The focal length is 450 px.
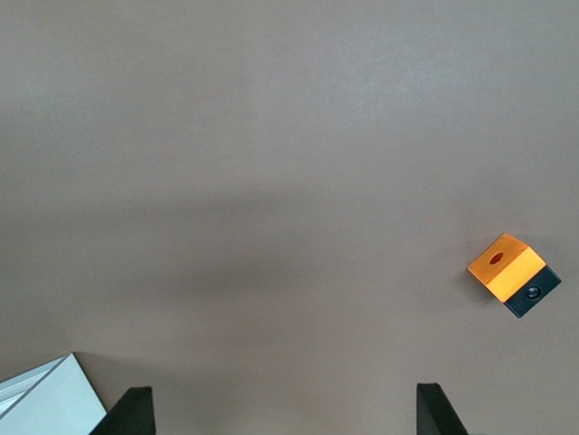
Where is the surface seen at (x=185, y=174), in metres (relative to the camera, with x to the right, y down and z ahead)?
(-0.139, -0.058, 0.611)

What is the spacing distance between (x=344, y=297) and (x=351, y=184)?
16.2cm

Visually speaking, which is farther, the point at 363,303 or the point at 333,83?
the point at 363,303

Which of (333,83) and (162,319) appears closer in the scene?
(333,83)

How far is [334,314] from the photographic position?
0.638 meters

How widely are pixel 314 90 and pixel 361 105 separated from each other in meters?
0.062

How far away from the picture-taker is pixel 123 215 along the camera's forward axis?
628 millimetres

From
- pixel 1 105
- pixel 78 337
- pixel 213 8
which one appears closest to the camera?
pixel 213 8

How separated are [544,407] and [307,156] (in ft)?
1.707

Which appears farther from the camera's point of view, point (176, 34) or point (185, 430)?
point (185, 430)

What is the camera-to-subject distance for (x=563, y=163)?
572mm

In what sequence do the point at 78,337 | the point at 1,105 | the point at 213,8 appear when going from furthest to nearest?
the point at 78,337 → the point at 1,105 → the point at 213,8

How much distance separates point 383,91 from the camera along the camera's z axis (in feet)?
1.873

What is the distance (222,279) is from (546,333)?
474 millimetres

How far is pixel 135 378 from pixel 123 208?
0.260m

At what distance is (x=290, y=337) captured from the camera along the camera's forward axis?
64.9cm

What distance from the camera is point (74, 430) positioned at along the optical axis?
0.607 meters

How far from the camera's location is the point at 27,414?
546mm

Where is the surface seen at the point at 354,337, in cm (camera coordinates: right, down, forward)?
(9.5, 17.4, 64.3)

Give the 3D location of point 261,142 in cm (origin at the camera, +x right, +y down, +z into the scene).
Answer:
(-3.6, -9.8, 59.5)

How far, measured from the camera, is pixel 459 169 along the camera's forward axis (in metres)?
0.584

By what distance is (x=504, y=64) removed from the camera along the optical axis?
55.3 cm

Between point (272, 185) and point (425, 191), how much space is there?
20.7cm
